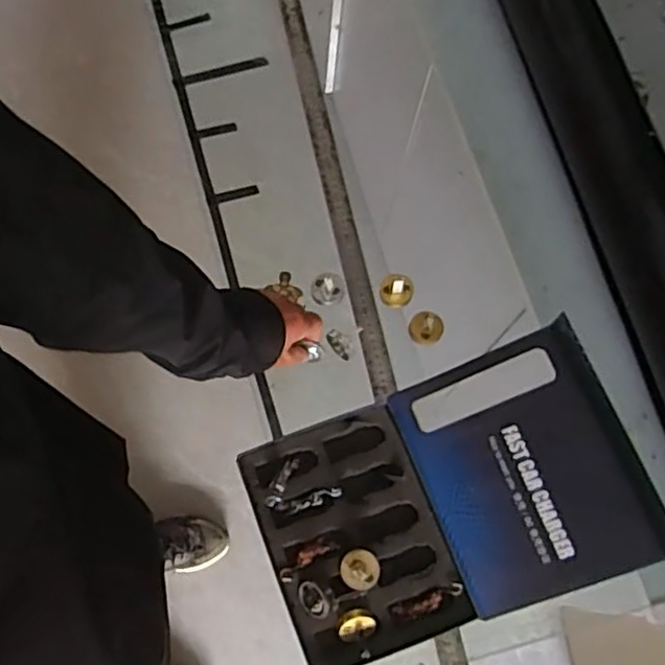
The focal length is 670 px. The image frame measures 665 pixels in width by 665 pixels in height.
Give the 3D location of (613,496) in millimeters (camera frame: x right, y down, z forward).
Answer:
(260, 157, 645)

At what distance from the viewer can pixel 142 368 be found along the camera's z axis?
1.493m

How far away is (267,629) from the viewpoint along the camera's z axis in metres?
1.335

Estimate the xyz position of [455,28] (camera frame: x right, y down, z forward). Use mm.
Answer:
(166, -422, 1002)

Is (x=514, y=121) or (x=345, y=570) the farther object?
(x=514, y=121)

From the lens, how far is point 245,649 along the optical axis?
4.326 ft

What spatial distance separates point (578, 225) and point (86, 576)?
74.1 centimetres

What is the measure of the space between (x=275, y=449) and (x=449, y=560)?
8.43 inches

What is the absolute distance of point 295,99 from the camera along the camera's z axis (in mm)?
1965

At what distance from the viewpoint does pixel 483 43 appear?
3.233 ft

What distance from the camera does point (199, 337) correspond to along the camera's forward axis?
572 mm

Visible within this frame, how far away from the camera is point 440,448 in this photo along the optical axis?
0.709 metres

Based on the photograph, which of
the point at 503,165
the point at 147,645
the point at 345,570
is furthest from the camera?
the point at 503,165

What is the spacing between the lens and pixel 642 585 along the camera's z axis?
0.725 m

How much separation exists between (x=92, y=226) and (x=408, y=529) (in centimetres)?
46.7

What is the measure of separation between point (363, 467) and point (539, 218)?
15.54 inches

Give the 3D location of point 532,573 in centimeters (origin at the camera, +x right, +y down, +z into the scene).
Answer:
(19.2, 23.8, 65.6)

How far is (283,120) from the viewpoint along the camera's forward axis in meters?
1.987

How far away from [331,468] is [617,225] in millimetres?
443

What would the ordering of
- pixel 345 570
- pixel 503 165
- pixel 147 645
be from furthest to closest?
pixel 503 165, pixel 345 570, pixel 147 645

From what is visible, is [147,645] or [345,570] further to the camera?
[345,570]

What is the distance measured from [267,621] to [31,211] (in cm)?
121.5
